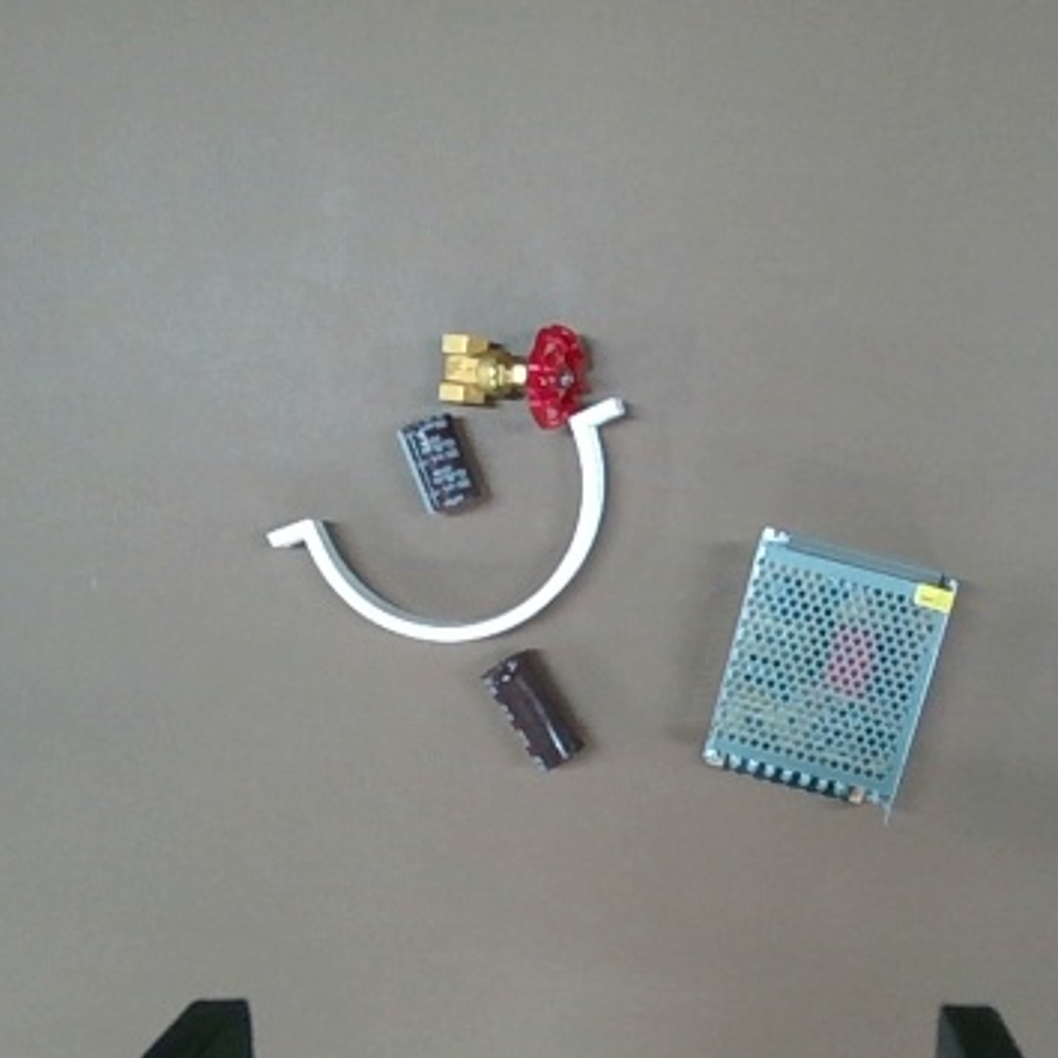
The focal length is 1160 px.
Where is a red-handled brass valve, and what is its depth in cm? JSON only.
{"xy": [524, 366], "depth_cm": 58.6}
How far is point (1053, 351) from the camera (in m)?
0.589
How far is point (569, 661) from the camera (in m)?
0.630
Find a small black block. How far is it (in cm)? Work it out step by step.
Position in the image: (440, 461)
Endpoints: (424, 420), (460, 508)
Span in pixels = √((460 − 424)² + (508 − 420)²) = 95 px
Physical span ≈ 4.8 cm
Distance from the camera = focal length × physical span ÷ span in pixels = 1160 × 4.8 ÷ 95 = 58.6 cm
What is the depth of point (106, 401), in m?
0.626
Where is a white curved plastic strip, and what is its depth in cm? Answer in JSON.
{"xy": [461, 635], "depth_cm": 60.9}
